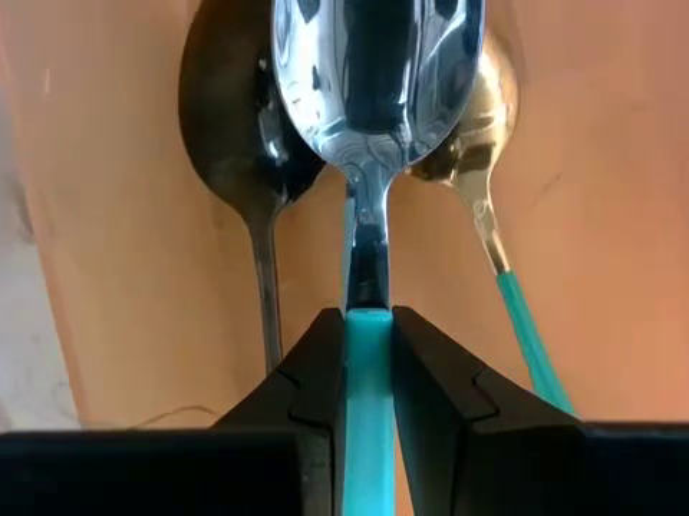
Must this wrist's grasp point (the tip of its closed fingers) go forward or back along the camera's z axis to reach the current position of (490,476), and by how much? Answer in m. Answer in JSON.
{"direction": "back", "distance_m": 0.054}

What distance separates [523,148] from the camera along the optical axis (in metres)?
0.134

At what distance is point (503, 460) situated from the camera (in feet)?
0.172

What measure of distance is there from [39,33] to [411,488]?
0.151 meters

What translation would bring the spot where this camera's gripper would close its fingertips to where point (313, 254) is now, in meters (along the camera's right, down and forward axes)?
(-0.017, -0.019, 0.032)

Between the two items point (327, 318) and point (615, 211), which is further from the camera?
point (615, 211)

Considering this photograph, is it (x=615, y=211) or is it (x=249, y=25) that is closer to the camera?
(x=249, y=25)

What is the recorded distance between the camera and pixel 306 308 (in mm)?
145

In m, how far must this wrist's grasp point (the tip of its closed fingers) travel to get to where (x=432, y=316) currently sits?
0.041

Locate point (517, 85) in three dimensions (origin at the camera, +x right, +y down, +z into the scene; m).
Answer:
(0.046, -0.046, 0.124)

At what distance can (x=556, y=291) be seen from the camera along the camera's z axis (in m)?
0.144

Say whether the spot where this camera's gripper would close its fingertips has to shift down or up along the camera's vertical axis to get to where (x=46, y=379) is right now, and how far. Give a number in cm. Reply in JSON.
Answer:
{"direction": "down", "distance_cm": 2.3}

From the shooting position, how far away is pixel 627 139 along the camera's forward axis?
13.3cm

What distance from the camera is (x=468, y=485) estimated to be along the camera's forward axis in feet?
0.204

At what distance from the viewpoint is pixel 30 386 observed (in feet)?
0.506

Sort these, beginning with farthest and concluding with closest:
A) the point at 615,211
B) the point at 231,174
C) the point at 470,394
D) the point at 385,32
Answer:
1. the point at 615,211
2. the point at 231,174
3. the point at 385,32
4. the point at 470,394

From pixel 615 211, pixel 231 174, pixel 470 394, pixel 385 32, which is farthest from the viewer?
pixel 615 211

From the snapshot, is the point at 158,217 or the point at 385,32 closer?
the point at 385,32

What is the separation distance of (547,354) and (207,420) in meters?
0.113

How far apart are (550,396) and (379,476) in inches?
3.03

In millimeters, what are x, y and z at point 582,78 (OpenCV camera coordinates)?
(65, -49, 129)

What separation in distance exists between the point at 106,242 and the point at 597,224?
14.8 cm

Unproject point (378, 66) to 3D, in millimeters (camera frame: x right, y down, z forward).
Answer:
(7, -39, 95)

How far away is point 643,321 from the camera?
145 mm

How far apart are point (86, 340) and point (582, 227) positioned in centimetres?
15.9

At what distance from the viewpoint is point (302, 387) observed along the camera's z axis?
0.224 ft

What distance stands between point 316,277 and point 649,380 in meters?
0.110
